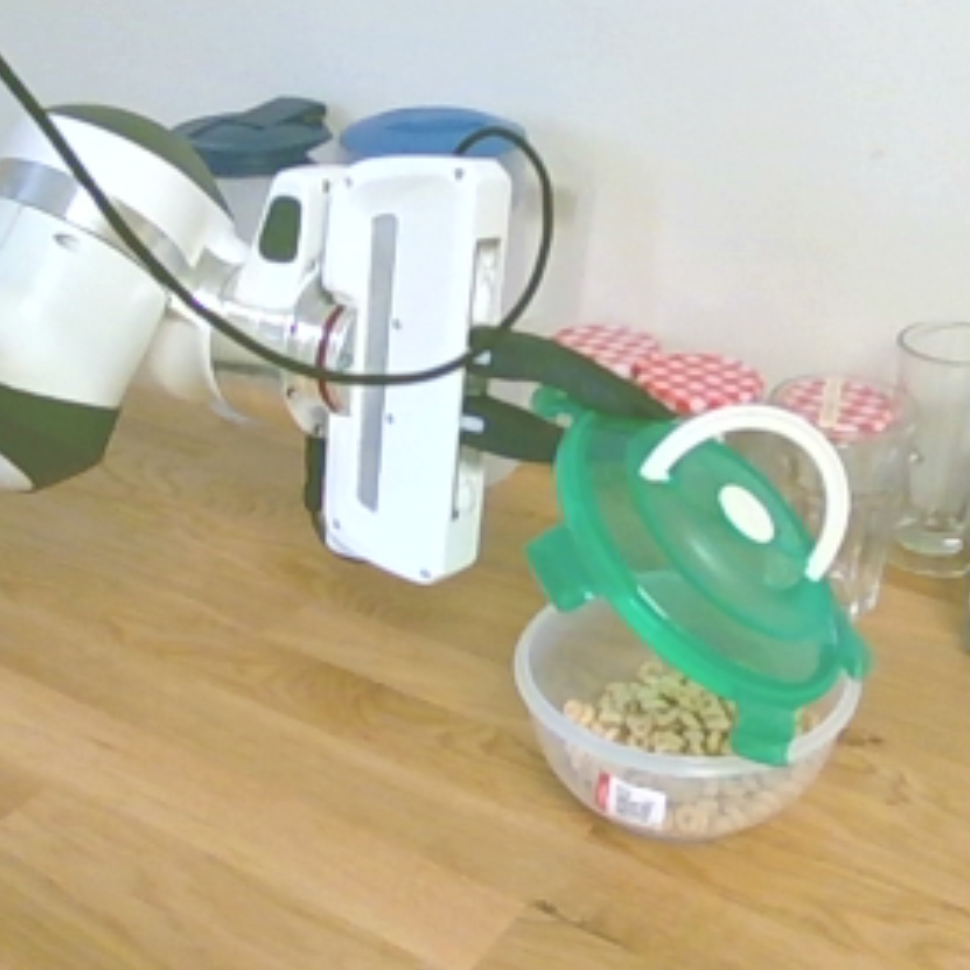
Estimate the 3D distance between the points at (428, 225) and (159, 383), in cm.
17.9
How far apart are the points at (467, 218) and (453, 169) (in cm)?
2.2
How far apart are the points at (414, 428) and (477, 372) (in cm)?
4.3
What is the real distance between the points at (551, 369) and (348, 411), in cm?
11.3
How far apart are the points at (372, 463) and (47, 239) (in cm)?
17.8
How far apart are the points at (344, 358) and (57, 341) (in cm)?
13.1
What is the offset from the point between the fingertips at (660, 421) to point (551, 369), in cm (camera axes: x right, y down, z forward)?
-4.8, -2.4, 0.7
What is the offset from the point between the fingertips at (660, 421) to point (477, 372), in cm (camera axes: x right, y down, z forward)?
-8.1, -2.5, 2.6
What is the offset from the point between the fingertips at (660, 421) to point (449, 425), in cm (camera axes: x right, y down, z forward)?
-9.5, -0.2, 3.6
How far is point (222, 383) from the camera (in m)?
0.672
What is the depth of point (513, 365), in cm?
62.3
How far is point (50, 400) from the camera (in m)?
0.593
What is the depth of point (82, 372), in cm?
60.4
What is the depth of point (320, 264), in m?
0.639
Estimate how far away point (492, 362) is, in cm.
62.8
